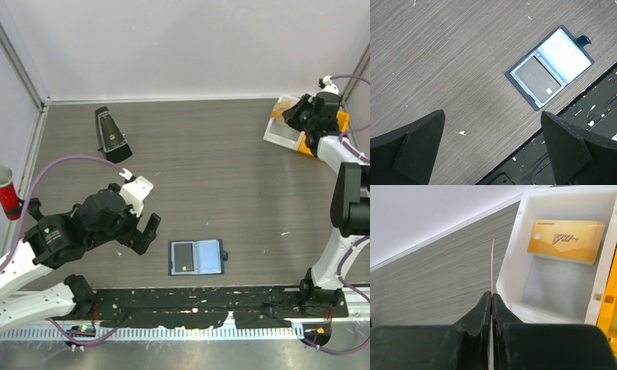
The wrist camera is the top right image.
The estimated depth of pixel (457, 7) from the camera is 35 cm.
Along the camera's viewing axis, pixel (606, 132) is 34 cm out.
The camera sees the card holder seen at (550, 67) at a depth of 33 cm.
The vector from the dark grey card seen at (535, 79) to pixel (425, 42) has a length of 24 cm.
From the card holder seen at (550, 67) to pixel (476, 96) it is 16 cm.
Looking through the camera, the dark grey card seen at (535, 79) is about 33 cm away.
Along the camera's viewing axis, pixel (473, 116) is 34 cm out.
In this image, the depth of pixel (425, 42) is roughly 35 cm.
